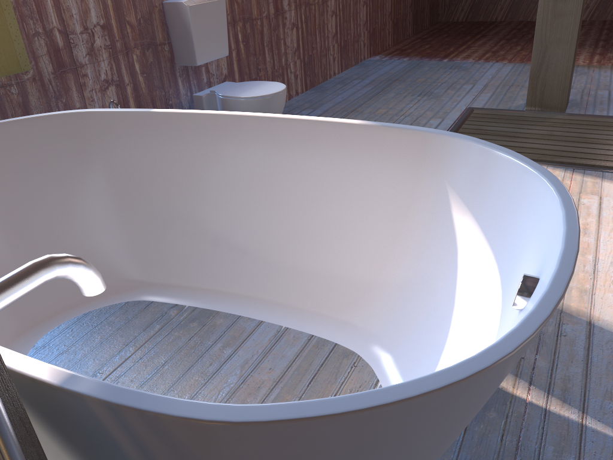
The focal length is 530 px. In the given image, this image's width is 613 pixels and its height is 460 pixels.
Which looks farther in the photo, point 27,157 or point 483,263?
point 27,157

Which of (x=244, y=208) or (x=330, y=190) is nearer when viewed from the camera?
(x=330, y=190)

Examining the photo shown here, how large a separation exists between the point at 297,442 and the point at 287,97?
157 inches

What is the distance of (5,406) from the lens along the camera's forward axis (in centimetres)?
57

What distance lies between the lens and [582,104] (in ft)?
12.4

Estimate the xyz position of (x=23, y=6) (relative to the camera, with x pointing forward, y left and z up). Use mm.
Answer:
(2322, 1240, 975)

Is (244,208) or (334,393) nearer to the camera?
(334,393)

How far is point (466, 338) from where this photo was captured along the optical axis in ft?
4.29

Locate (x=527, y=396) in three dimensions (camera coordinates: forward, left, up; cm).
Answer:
(147, -61, -46)

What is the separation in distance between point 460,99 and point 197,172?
2.82 metres

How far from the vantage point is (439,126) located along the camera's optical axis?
357 centimetres

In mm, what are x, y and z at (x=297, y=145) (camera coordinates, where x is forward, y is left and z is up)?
(1706, 28, 272)

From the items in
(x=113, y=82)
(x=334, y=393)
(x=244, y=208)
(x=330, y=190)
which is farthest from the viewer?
(x=113, y=82)

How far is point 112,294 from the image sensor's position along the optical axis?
79.5 inches

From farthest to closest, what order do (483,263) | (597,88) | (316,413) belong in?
1. (597,88)
2. (483,263)
3. (316,413)

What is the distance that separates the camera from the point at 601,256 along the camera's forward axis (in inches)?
80.5

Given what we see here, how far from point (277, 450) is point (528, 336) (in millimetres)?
362

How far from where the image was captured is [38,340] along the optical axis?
183 centimetres

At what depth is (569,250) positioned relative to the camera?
2.92ft

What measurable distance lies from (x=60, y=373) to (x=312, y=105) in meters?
3.76

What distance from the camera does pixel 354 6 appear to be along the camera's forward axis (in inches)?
206

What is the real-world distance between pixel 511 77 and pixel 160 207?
369cm

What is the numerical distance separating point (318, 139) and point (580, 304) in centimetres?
105
